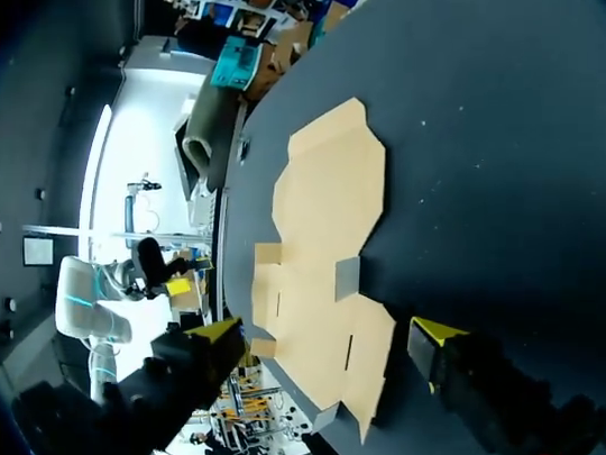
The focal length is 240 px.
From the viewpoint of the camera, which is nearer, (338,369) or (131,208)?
(338,369)

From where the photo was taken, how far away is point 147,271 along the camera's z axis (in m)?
0.374

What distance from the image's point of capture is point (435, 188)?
0.161 m

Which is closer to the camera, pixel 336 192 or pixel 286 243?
pixel 336 192

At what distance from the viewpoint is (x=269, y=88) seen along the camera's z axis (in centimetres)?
177.8

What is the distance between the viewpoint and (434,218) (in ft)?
0.526

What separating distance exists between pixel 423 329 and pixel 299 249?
27.1cm

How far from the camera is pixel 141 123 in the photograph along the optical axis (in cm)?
257.6

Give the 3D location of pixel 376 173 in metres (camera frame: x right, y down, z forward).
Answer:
(0.071, -0.053, 0.218)

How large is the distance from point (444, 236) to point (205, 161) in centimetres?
237.6

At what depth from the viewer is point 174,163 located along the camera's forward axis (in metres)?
2.865

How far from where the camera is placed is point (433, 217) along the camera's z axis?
162 millimetres

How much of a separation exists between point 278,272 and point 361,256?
0.209 meters

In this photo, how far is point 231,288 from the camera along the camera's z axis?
2.417 ft

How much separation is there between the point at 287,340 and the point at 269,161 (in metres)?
0.370

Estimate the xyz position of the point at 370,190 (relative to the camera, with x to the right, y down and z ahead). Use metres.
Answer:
(0.066, -0.037, 0.223)

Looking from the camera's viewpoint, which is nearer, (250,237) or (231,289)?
(250,237)
